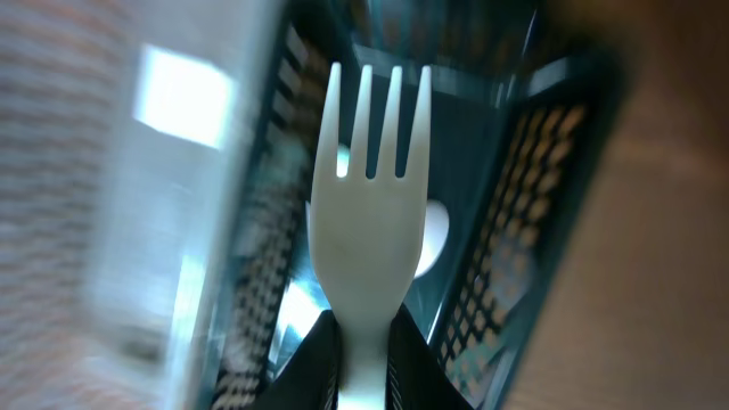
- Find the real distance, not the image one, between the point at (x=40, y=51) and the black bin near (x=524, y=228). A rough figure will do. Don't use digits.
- Thirty-three centimetres.
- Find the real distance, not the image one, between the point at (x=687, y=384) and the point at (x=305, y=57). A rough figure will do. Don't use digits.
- Thirty-one centimetres.
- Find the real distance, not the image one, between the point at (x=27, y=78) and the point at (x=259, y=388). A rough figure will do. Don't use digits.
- Twenty-seven centimetres.
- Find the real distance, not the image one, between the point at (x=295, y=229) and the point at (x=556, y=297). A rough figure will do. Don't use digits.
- Eighteen centimetres.
